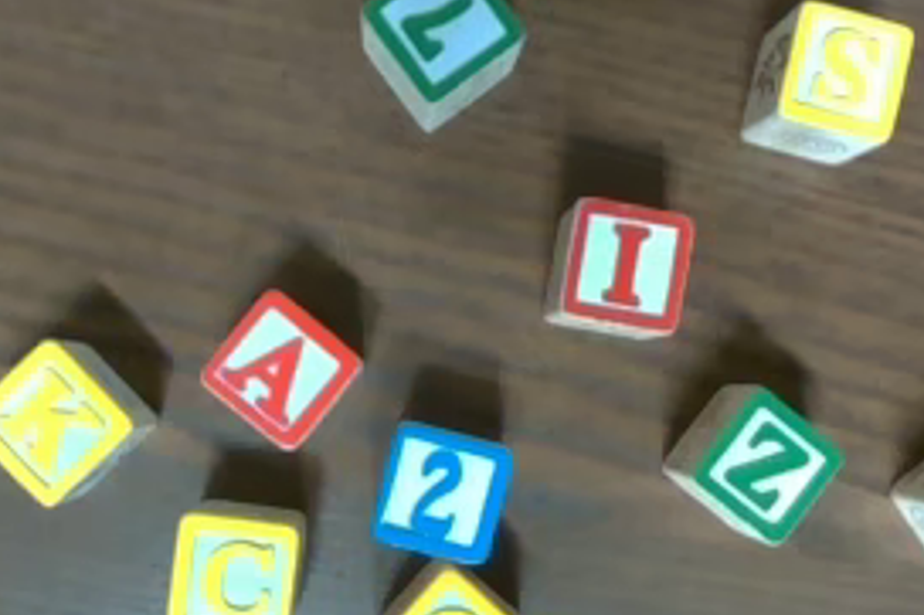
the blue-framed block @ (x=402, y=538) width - 0.030 m
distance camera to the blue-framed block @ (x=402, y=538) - 0.274 m
